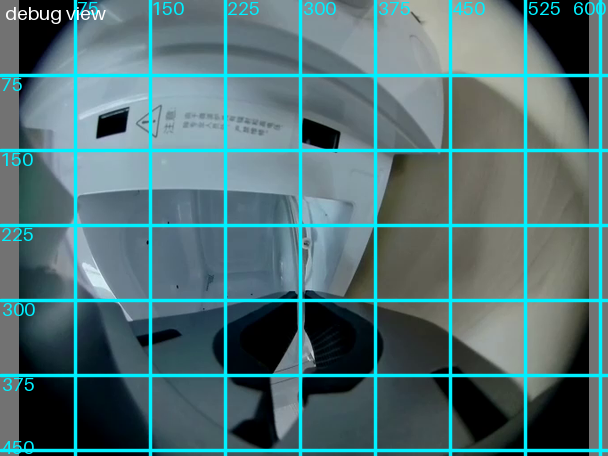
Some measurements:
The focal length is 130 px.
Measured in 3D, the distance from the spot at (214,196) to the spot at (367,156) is 315 mm.
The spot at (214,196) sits 273 mm from the camera.
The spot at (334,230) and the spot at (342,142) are 77 mm apart.
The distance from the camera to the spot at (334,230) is 123 mm.
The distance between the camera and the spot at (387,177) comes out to 90 mm.
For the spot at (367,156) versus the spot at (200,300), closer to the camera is the spot at (367,156).
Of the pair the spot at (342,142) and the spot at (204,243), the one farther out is the spot at (204,243).
